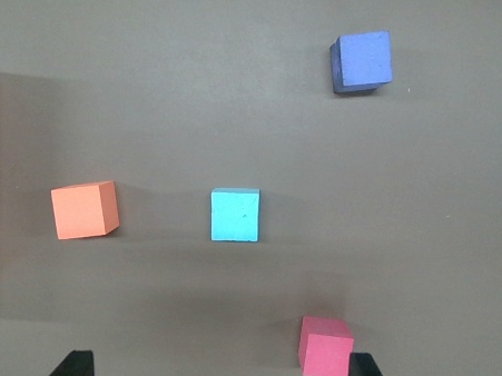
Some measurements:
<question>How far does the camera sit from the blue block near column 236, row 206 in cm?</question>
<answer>52.9 cm</answer>
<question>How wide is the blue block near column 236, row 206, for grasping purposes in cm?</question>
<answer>5.6 cm</answer>
